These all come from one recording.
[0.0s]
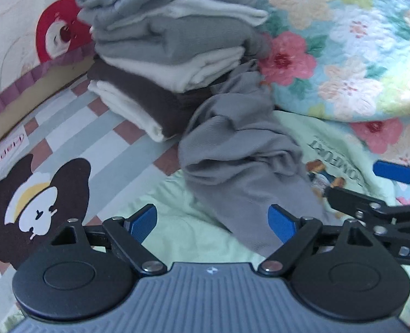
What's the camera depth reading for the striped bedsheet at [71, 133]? approx. 396 millimetres
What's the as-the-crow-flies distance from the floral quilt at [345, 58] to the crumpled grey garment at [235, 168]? approx. 370 millimetres
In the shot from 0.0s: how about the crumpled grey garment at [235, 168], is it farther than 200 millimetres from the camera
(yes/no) yes
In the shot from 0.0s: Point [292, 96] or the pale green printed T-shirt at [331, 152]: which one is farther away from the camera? point [292, 96]
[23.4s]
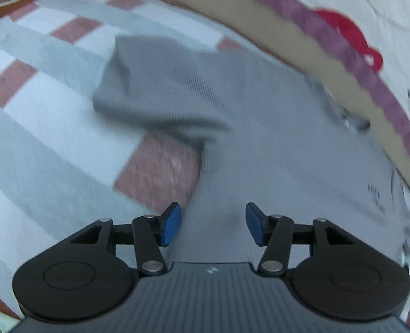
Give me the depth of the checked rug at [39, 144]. approx. 154 millimetres
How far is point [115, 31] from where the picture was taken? approx. 245 millimetres
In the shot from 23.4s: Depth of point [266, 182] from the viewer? approx. 216 millimetres
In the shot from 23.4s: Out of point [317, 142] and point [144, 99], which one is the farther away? point [317, 142]
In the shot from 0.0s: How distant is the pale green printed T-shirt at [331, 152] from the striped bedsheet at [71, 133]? approx. 572 millimetres
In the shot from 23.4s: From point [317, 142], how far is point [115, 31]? approx. 366 millimetres
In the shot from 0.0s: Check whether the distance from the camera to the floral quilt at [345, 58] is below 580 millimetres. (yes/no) yes
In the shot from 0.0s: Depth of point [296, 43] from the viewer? approx. 378 millimetres
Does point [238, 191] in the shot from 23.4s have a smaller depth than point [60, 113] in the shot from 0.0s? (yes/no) yes
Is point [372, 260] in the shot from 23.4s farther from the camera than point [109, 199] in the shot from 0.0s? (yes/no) no
